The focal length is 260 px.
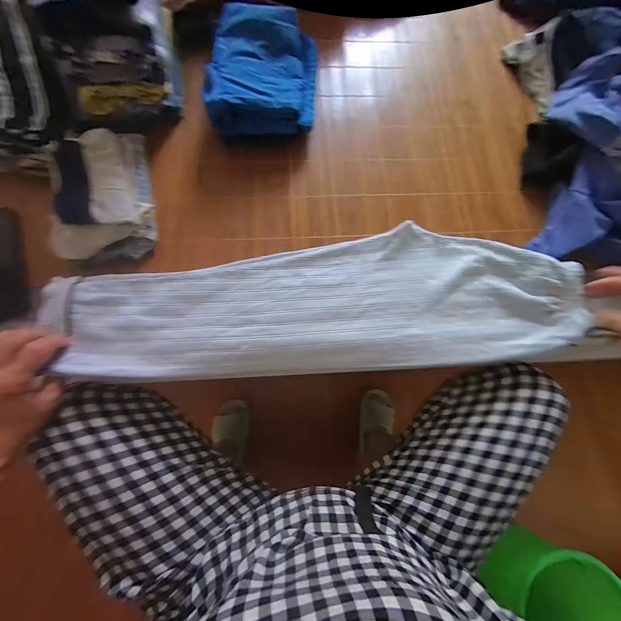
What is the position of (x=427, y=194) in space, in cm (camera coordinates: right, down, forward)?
(19.5, -19.3, 43.4)

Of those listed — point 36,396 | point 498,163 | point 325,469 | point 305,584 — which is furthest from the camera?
point 325,469

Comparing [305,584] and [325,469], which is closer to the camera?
[305,584]

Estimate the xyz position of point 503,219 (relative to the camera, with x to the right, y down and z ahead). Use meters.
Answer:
(0.314, -0.149, 0.424)

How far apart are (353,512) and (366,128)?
0.596 meters

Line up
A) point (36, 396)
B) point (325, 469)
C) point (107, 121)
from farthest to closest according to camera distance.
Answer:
point (325, 469) > point (107, 121) > point (36, 396)

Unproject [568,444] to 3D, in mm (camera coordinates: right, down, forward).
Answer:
(833, 435, 843)

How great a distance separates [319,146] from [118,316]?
407 mm

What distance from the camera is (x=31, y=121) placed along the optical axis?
36.6 cm

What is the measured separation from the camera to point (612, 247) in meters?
0.422

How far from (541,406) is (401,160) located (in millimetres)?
432

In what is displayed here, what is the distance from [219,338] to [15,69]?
0.508 metres

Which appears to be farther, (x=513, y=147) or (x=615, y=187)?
(x=513, y=147)

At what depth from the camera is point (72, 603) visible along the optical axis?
669 mm

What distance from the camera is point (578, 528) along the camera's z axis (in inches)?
32.13

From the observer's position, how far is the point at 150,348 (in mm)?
338

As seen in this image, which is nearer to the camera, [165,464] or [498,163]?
[165,464]

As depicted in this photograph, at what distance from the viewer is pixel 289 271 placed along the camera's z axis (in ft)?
1.251

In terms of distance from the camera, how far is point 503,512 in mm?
346

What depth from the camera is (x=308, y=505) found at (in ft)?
1.125

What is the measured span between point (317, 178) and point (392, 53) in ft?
1.078

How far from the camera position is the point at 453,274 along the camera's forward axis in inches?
15.16

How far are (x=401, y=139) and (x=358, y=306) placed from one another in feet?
1.058
